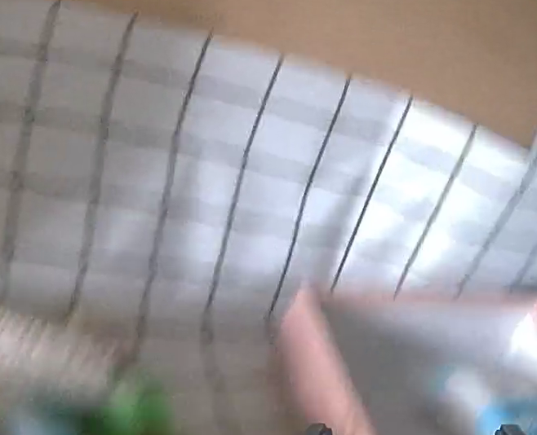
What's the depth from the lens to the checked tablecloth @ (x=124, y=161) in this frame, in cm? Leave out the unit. 37
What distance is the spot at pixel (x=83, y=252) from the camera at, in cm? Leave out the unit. 35
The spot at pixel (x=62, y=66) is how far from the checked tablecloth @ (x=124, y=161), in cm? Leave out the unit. 7
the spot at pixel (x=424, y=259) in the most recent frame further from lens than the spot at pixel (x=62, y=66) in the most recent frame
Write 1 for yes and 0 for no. 1
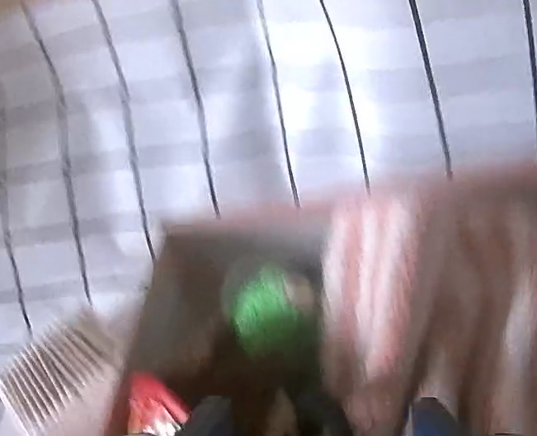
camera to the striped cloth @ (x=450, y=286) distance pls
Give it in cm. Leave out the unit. 22
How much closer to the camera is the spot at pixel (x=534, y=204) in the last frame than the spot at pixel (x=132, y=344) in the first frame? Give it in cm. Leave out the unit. 11
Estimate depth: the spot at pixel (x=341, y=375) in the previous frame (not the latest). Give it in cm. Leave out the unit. 31
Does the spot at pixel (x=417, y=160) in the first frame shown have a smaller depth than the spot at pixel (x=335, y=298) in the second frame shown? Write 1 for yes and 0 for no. 0
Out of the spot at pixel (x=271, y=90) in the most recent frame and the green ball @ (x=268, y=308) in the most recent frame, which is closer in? green ball @ (x=268, y=308) in the most recent frame
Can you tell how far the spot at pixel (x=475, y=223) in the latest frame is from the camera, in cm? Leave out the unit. 24
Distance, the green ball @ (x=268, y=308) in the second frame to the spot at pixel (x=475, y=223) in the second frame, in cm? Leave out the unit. 9
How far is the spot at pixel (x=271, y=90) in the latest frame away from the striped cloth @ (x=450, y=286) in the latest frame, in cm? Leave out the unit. 17
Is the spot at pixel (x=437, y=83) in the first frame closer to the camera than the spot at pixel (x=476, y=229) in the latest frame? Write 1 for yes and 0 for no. 0
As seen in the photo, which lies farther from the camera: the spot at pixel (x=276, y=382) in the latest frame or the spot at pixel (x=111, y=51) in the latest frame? spot at pixel (x=111, y=51) in the latest frame
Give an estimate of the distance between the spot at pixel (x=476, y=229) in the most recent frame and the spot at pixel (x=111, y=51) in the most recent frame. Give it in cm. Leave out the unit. 23
